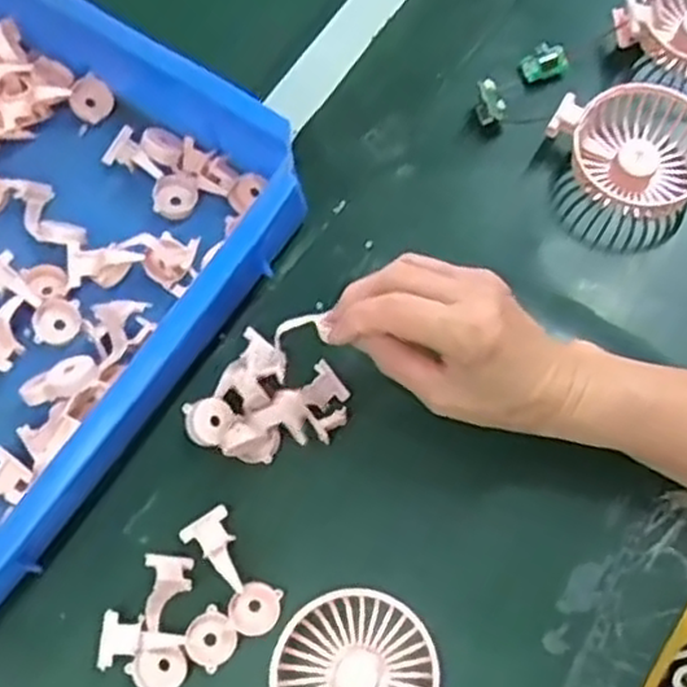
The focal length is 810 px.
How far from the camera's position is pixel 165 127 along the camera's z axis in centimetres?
58.8

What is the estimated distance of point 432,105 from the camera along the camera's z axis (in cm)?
55.7

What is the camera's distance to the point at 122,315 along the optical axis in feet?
1.676

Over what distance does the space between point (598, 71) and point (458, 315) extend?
0.890 feet

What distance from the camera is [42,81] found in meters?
0.595

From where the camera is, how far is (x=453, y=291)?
423 millimetres

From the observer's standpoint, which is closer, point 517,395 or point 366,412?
point 517,395

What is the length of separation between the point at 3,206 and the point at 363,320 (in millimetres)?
292

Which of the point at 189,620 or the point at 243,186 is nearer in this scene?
the point at 189,620

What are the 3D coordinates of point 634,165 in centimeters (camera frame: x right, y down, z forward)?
(18.9, -11.5, 52.3)

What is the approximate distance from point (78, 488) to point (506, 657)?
275 mm

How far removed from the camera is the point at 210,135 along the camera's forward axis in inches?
21.73

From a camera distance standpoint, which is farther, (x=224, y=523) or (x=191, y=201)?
(x=191, y=201)

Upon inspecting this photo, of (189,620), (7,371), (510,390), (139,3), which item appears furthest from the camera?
(139,3)

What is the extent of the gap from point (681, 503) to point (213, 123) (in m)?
0.376

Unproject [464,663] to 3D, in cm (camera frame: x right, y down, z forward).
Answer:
(7.2, 19.0, 47.0)

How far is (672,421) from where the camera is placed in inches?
16.93

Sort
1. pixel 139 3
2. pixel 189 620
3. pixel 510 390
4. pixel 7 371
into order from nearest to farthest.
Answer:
1. pixel 510 390
2. pixel 189 620
3. pixel 7 371
4. pixel 139 3

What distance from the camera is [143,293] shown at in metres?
0.536

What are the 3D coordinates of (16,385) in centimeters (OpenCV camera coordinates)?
(-20.4, 2.7, 52.4)

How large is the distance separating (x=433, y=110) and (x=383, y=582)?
31.3cm

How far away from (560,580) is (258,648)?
0.181m

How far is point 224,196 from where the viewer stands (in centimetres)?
54.6
